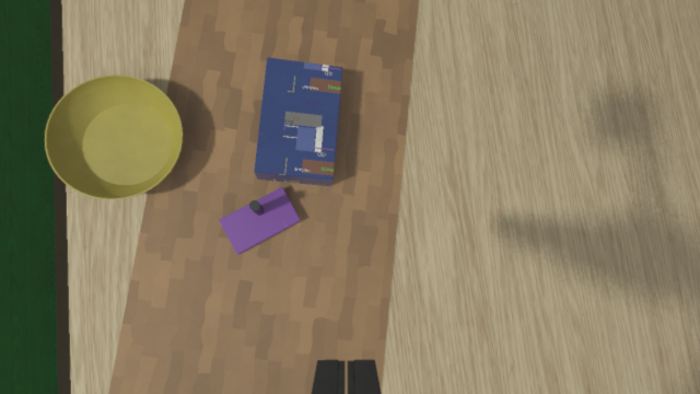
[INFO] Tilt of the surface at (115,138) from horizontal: 0 degrees
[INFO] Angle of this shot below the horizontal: 79 degrees
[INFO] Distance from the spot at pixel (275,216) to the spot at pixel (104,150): 0.156 meters
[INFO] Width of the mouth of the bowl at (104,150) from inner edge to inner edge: 0.102 meters
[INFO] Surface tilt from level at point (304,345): 0 degrees
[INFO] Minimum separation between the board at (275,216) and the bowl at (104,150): 0.054 meters
